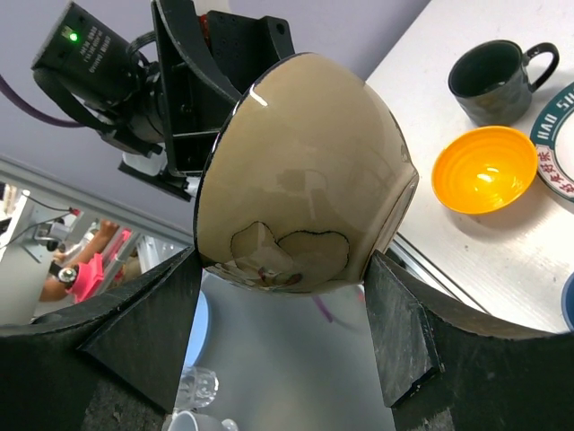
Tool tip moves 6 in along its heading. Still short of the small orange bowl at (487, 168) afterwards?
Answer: Yes.
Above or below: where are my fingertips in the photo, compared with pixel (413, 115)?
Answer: Below.
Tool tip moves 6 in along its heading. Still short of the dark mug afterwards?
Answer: Yes.
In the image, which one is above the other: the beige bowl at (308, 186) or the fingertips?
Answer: The beige bowl at (308, 186).
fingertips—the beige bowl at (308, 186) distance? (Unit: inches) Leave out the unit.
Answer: 1.7
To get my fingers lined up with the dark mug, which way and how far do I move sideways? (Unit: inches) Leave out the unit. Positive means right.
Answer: +10.0
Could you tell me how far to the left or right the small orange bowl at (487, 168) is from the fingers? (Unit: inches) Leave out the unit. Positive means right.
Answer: +10.5
